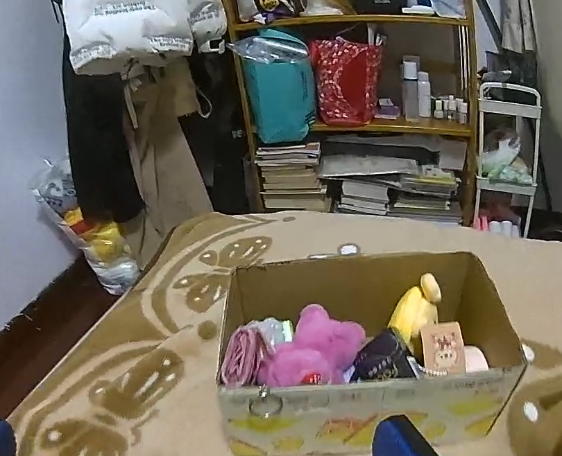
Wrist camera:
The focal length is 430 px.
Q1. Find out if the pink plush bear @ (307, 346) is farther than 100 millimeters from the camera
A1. Yes.

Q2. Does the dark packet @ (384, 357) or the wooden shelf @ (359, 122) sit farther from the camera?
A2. The wooden shelf.

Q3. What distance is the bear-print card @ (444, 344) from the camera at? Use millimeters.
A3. Roughly 344 millimeters.

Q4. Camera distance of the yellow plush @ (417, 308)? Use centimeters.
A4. Roughly 36.7 centimeters.

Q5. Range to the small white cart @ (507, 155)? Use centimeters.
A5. Roughly 116.5 centimeters.

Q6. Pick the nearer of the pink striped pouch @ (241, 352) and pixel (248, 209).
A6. The pink striped pouch @ (241, 352).

